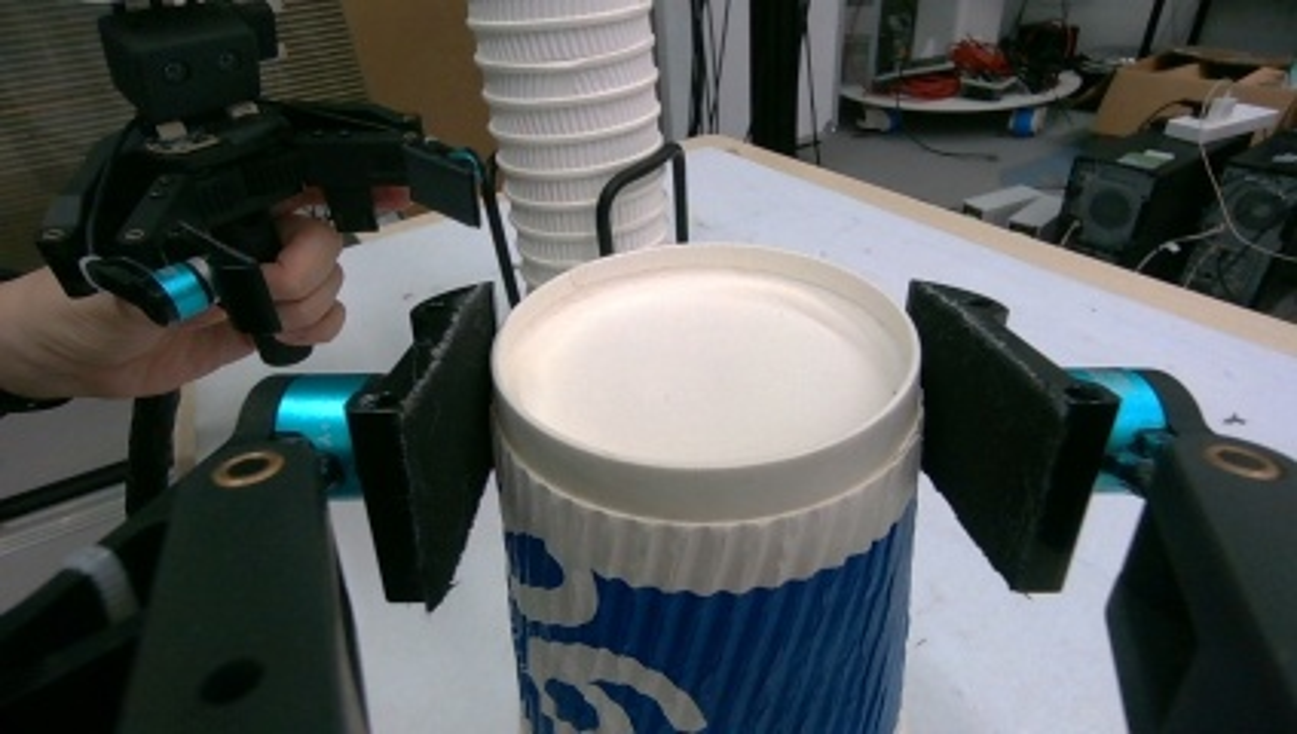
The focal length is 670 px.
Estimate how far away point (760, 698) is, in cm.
8.2
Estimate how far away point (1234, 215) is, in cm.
135.4
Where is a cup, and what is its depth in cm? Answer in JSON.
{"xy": [705, 506], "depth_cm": 7.3}
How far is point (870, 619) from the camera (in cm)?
8.7
